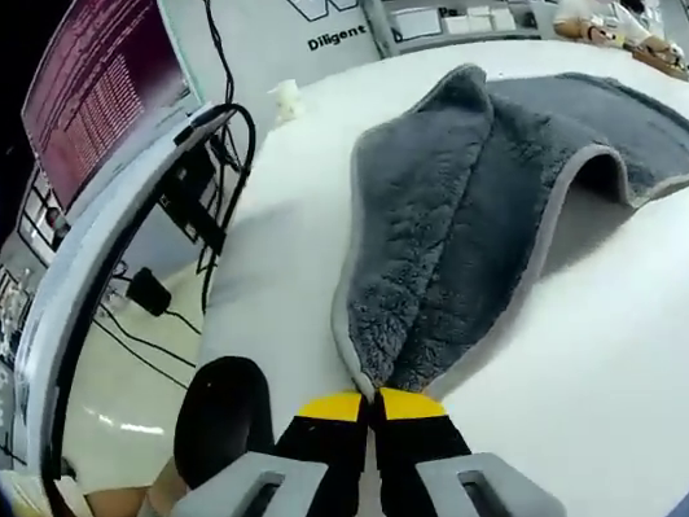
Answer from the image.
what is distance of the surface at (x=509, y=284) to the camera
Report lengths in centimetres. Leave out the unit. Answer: 11.8
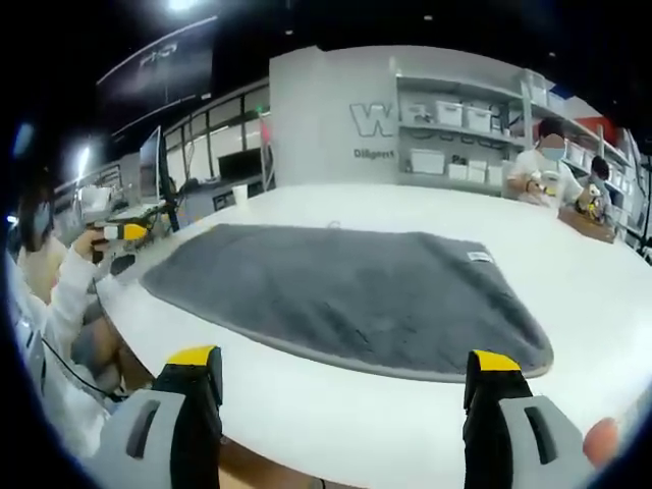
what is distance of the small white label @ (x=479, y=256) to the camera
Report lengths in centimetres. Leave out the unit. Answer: 34.2
